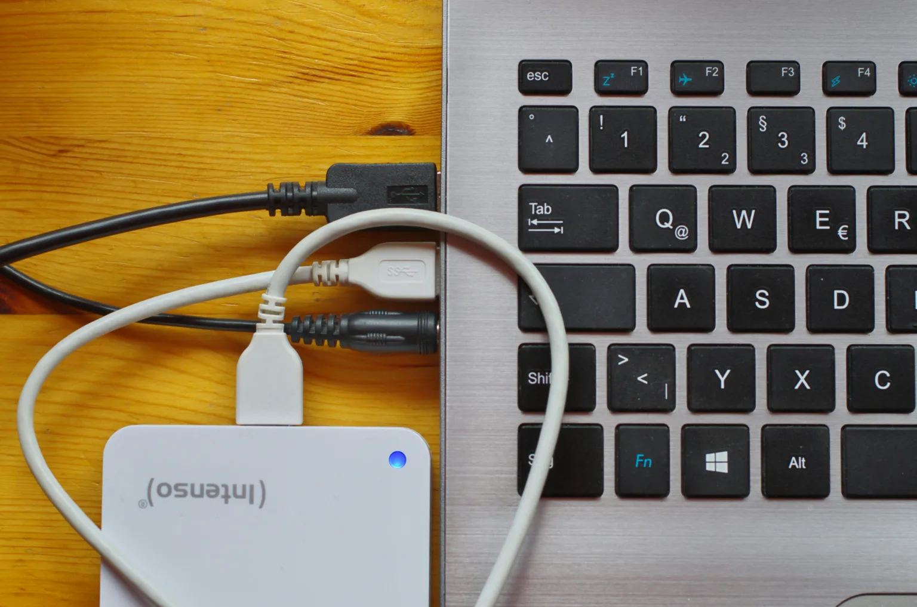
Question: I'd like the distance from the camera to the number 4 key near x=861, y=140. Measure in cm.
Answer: approx. 17.0 cm

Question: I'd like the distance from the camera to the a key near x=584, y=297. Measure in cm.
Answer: approx. 16.7 cm

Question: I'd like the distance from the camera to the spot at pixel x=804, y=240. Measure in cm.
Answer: approx. 16.9 cm

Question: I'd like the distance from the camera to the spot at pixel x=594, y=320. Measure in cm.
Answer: approx. 16.7 cm

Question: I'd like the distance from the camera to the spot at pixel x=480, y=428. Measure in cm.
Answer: approx. 16.7 cm

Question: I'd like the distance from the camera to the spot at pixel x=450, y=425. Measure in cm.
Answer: approx. 16.7 cm

